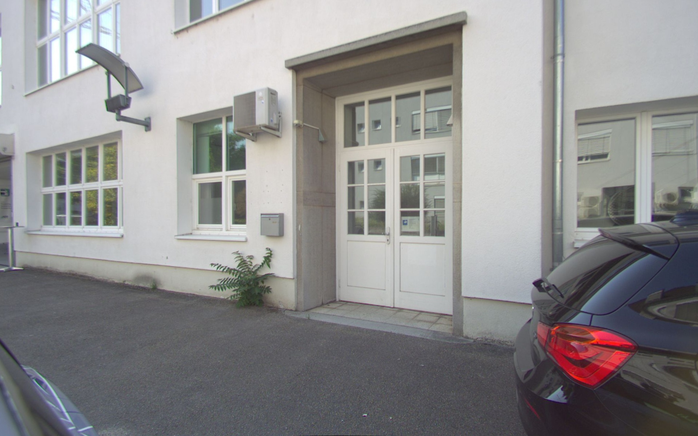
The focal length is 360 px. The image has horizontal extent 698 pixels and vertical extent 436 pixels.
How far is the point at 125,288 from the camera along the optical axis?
7237 mm

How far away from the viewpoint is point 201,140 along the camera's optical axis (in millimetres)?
7091

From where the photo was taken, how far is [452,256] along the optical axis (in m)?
4.91

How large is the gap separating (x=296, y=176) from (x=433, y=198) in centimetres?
483

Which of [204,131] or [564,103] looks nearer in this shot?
[564,103]

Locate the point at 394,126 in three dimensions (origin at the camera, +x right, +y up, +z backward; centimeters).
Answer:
(75, 129, -536)

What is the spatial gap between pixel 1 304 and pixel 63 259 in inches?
131

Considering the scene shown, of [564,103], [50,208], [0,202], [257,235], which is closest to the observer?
[564,103]

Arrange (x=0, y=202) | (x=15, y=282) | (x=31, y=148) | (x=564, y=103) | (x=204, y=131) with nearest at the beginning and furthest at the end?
(x=564, y=103) → (x=204, y=131) → (x=15, y=282) → (x=31, y=148) → (x=0, y=202)

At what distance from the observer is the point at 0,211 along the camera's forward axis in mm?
14870

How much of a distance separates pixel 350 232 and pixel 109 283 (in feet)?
18.0

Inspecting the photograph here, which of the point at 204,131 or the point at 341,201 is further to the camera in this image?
the point at 204,131

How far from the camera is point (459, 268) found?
15.9ft

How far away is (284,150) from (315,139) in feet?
1.63

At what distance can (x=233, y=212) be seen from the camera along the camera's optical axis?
6.39 meters

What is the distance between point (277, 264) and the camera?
17.5 ft

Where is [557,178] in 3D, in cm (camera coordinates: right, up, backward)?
(226, 39, -385)

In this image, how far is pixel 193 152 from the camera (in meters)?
6.88

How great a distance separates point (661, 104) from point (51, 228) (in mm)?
12789

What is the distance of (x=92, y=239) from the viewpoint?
8.07 m

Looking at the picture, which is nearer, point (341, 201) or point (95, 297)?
point (341, 201)

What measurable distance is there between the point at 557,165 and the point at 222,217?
5121 mm

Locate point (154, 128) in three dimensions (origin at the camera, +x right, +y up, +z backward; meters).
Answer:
(-3.58, 1.63, -6.87)
